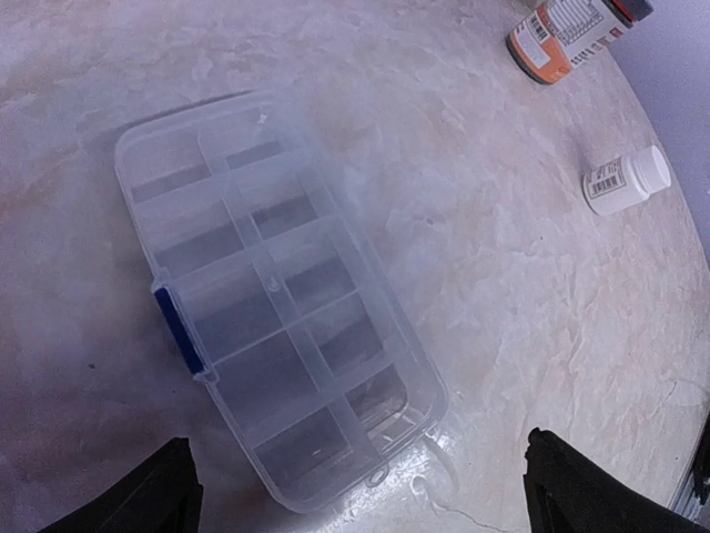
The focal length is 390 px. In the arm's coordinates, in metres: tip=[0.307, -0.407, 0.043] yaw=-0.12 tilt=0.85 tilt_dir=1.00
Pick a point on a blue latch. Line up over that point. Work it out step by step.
Blue latch: pixel (178, 328)
Where the gripper would land: (315, 442)
Gap right in the image ≈ -0.046 m
Gap up in the image ≈ 0.035 m
Image right, in the arm's axes = (cos(yaw), sin(yaw)) = (cos(-0.12), sin(-0.12)) = (0.993, -0.120)
Image up, in the arm's axes = (-sin(yaw), cos(yaw)) = (0.120, 0.993)
Move = gap right × image right + gap up × image up = -0.046 × (0.993, -0.120) + 0.035 × (0.120, 0.993) = (-0.041, 0.040) m
New position = tip + move = (0.307, -0.407) + (-0.041, 0.040) = (0.266, -0.367) m
Distance to move = √((-0.041)² + 0.040²) = 0.057 m
Lined up to begin with (within 0.02 m)? 0.057 ≥ 0.02, so no
